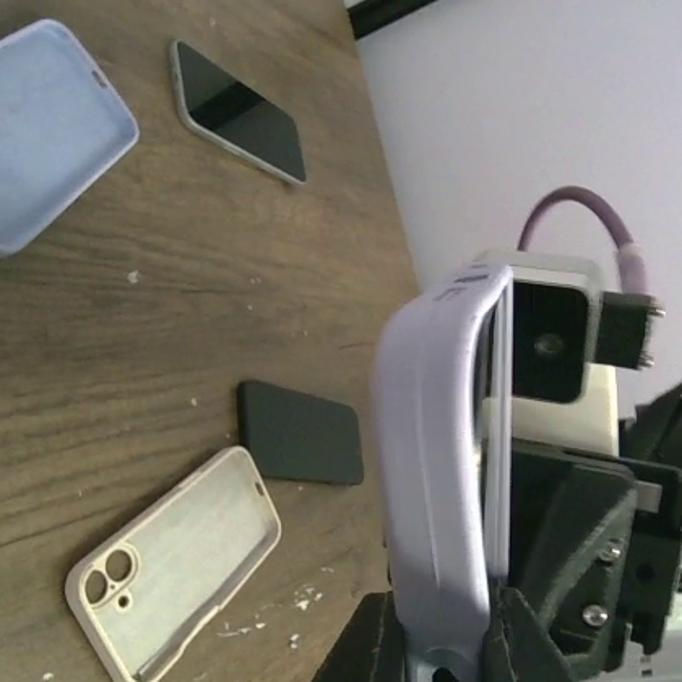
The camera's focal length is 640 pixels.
Suppose a half-photo thumbnail must include the phone case near (x=143, y=593). Which half, right or left, should it show?
[A] left
[B] right
Answer: [A]
If I pad the canvas so the phone case near (x=143, y=593) ends up centred, which side needs no padding, right or left?
[A] right
[B] left
Answer: [A]
